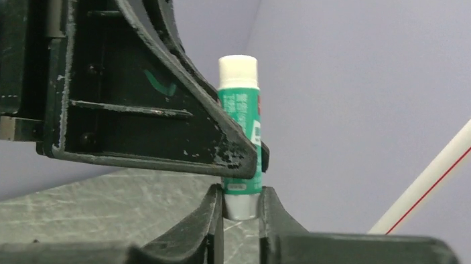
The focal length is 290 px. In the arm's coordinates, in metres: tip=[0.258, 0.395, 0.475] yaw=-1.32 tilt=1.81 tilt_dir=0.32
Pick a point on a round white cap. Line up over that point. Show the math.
Round white cap: at (237, 65)
Going straight down, the gripper lands at: (246, 192)
Gap right in the image: about -0.021 m
Gap up in the image: about 0.019 m
Image right, in the arm's axes = (cos(yaw), sin(yaw)) = (cos(-1.32), sin(-1.32)) = (0.248, -0.969)
Image up, in the arm's axes = (-sin(yaw), cos(yaw)) = (0.969, 0.248)
Move = gap right * image right + gap up * image up = -0.021 * (0.248, -0.969) + 0.019 * (0.969, 0.248) = (0.013, 0.025) m
Target = tip + move = (0.258, 0.395) + (0.013, 0.025) = (0.271, 0.420) m
Length of the move = sqrt(0.013^2 + 0.025^2) = 0.028 m
Lined up before the move (within 0.02 m)? 0.028 >= 0.02, so no
